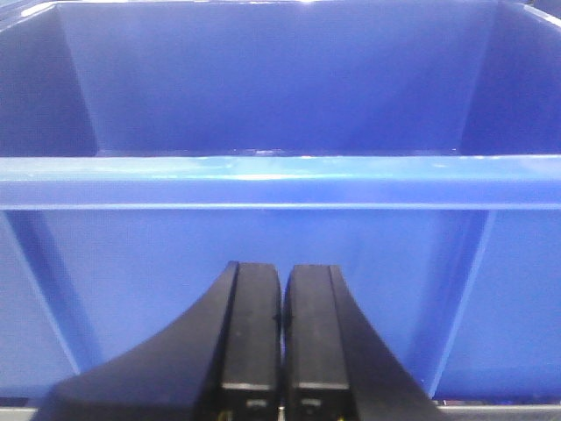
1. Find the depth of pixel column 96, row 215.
Close to 185mm.
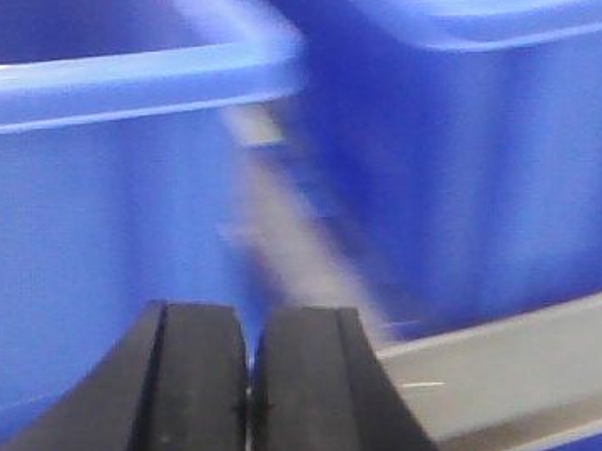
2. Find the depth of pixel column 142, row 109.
Close to 251mm.
